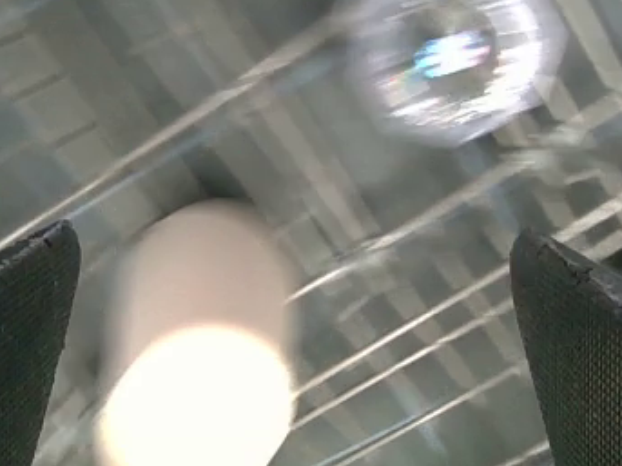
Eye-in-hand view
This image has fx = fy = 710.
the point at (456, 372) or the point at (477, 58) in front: the point at (477, 58)
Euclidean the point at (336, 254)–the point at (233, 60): 13 cm
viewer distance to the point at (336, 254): 42 cm
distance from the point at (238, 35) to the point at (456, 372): 24 cm
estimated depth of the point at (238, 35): 38 cm
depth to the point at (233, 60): 38 cm
